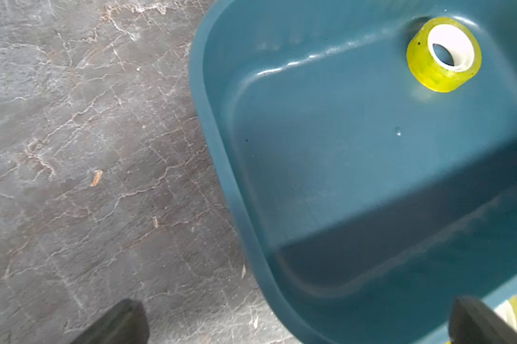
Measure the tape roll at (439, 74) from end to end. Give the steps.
Real size ≈ 5.1 cm
Edges: (415, 77), (470, 33)
Apparent size = √((470 - 415)² + (77 - 33)²) = 70 px
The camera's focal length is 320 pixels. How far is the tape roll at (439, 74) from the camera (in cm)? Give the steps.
Depth = focal length · real size / apparent size = 320 · 5.1 / 70 = 23.3 cm
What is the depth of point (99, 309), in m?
0.157
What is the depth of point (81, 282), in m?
0.159
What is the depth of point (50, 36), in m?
0.192
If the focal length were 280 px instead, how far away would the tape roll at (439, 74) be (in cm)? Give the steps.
Depth = focal length · real size / apparent size = 280 · 5.1 / 70 = 20.4 cm
